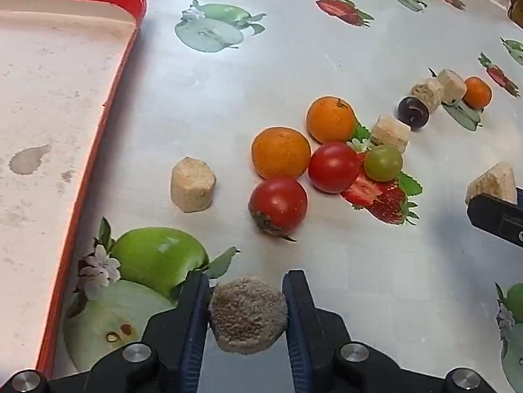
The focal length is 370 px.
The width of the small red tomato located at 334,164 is 0.030m.
